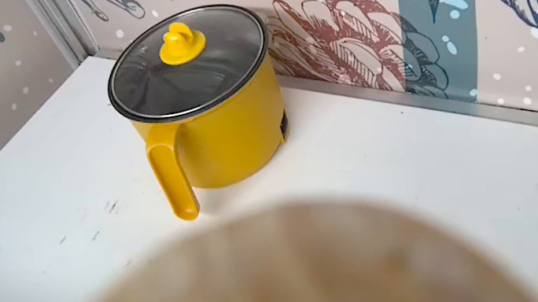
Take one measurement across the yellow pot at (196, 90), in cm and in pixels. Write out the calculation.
Real size: about 14.0 cm
Edges: (145, 139), (271, 65)
Size in the image = sqrt((271 - 145)^2 + (139 - 65)^2) = 146 px
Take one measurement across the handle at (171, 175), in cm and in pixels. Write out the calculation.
Real size: about 9.7 cm
Edges: (160, 124), (182, 219)
Size in the image = sqrt((182 - 160)^2 + (219 - 124)^2) = 98 px
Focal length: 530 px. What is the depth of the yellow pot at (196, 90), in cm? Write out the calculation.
Depth = focal length * real size / size in the image = 530 * 14.0 / 146 = 50.8 cm
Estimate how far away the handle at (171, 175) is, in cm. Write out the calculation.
Depth = focal length * real size / size in the image = 530 * 9.7 / 98 = 52.5 cm
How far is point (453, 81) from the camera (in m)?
0.624
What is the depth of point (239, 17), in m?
0.582
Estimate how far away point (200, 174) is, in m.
0.570
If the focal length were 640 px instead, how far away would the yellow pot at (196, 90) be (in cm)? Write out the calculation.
Depth = focal length * real size / size in the image = 640 * 14.0 / 146 = 61.4 cm
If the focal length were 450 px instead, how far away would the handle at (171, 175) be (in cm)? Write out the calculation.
Depth = focal length * real size / size in the image = 450 * 9.7 / 98 = 44.5 cm
